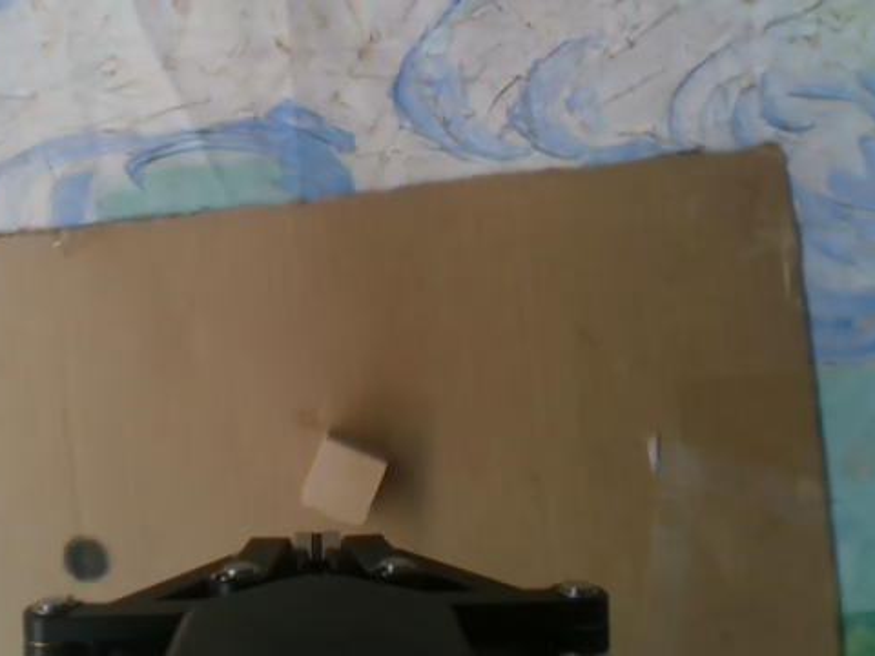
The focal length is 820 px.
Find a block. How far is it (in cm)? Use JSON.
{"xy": [345, 476], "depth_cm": 36.6}
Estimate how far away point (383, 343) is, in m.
0.390
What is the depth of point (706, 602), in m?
0.391
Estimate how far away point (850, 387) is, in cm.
39.4
